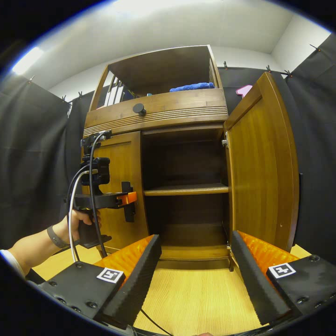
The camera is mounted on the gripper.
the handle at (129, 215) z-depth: 46.2 cm.
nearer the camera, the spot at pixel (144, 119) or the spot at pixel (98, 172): The spot at pixel (98, 172).
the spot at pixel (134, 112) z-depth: 48.1 cm.
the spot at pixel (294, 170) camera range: 13.4 cm.
